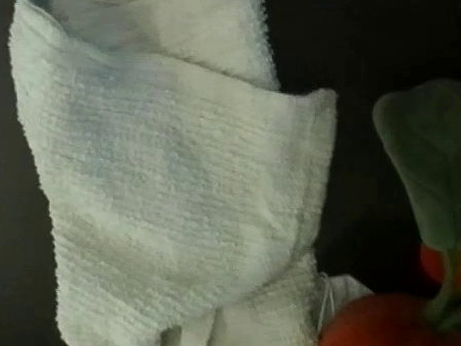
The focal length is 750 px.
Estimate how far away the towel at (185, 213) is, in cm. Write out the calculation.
True size ≈ 13.1 cm
Endpoints: (51, 218), (320, 208)
Apparent size = √((320 - 51)² + (218 - 208)²) = 269 px
Distance = focal length × true size / apparent size = 750 × 13.1 / 269 = 36.5 cm
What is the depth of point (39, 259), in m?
0.404
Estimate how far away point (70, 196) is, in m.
0.357
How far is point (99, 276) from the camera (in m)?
0.375
